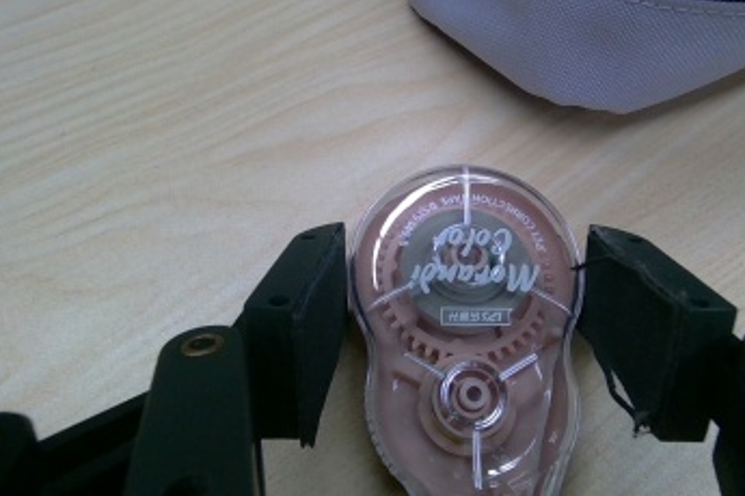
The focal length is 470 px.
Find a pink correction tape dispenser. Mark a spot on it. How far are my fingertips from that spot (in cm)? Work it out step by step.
Where the fingertips would meet: pixel (467, 268), depth ≈ 11.4 cm
Pink correction tape dispenser: pixel (467, 281), depth ≈ 8.5 cm
Ahead = object depth - fingertip depth = 8.5 - 11.4 = -2.9 cm
Right of the fingertips ≈ -0.2 cm
Down from the fingertips ≈ 0.0 cm
Total distance = √(ahead² + right² + down²) = √((-2.9)² + (-0.2)² + 0.0²) = 2.9 cm
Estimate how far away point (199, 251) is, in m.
0.12
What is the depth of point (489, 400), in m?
0.08
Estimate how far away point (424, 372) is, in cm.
8.2
